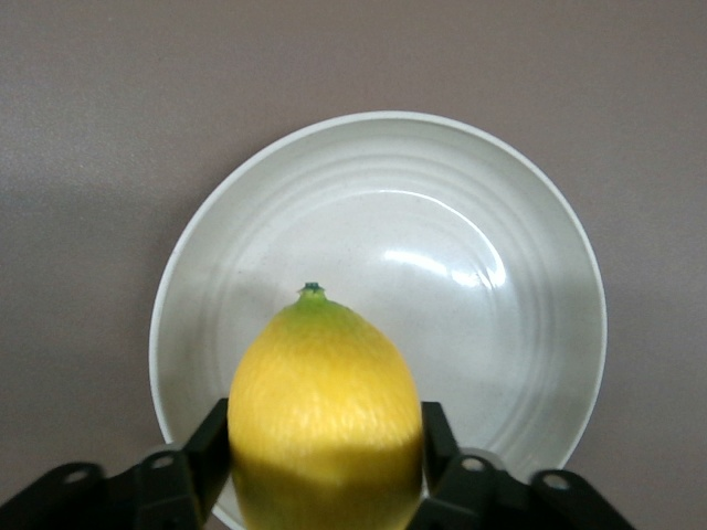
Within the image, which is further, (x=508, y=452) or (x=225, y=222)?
(x=508, y=452)

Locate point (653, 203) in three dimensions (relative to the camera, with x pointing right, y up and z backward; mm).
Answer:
(156, 35, -223)

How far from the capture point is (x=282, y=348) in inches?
4.77

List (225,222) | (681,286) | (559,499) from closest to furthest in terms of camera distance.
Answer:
1. (559,499)
2. (225,222)
3. (681,286)

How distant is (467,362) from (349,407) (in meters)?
0.108

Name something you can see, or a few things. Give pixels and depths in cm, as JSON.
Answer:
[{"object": "round beige-white plate", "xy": [530, 276], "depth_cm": 19.9}]

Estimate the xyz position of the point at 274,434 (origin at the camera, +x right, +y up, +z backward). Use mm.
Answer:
(-21, -42, -109)

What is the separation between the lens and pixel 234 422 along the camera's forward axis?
0.122 m

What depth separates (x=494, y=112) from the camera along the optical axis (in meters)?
0.203

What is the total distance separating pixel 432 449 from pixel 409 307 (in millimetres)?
78

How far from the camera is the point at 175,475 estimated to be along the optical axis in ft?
0.346

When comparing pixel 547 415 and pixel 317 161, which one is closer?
pixel 317 161

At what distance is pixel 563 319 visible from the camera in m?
0.199

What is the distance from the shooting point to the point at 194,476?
115mm

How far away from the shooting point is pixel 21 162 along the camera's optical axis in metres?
0.169

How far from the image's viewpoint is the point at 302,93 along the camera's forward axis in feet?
0.610

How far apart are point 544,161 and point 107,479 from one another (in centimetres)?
21.5

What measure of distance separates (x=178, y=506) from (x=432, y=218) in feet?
0.478
